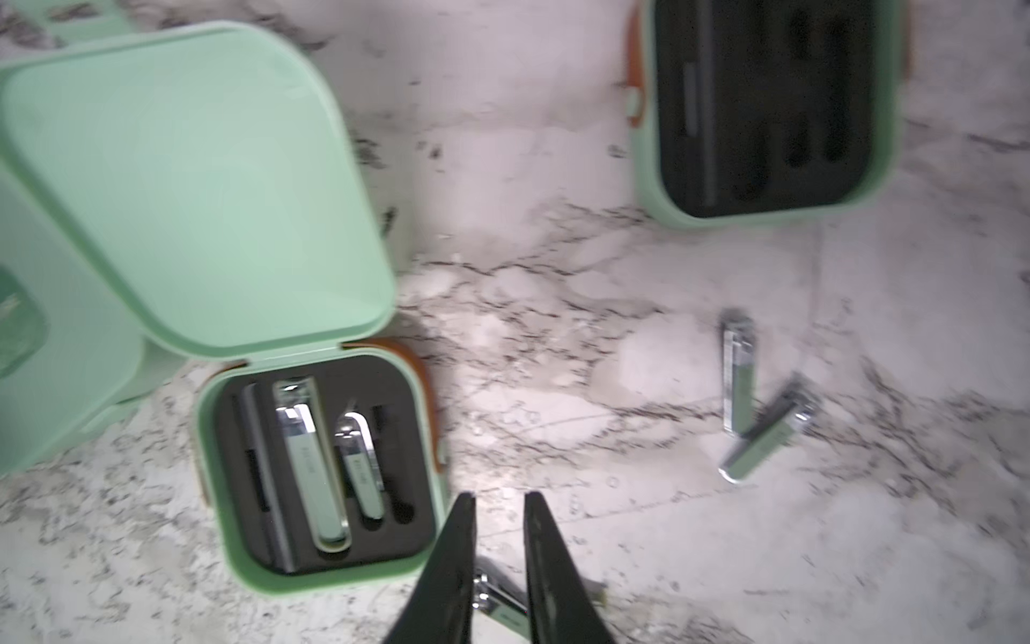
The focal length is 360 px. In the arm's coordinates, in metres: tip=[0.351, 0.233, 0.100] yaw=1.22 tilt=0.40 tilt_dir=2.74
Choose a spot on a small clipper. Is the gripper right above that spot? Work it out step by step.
Small clipper: pixel (738, 327)
Where the gripper would land: (501, 408)
Gap right in the image ~ 0.119 m
Gap up in the image ~ 0.039 m
Image right, in the arm's axes = (cos(yaw), sin(yaw)) = (cos(1.22), sin(1.22)) = (0.344, 0.939)
Image up, in the arm's axes = (-sin(yaw), cos(yaw)) = (-0.939, 0.344)
Move = gap right * image right + gap up * image up = 0.119 * (0.344, 0.939) + 0.039 * (-0.939, 0.344) = (0.004, 0.125) m
Target = tip + move = (0.351, 0.233) + (0.004, 0.125) = (0.355, 0.358) m
Distance to move = sqrt(0.004**2 + 0.125**2) = 0.125 m
Lined up (within 0.02 m)? 0.125 >= 0.02, so no
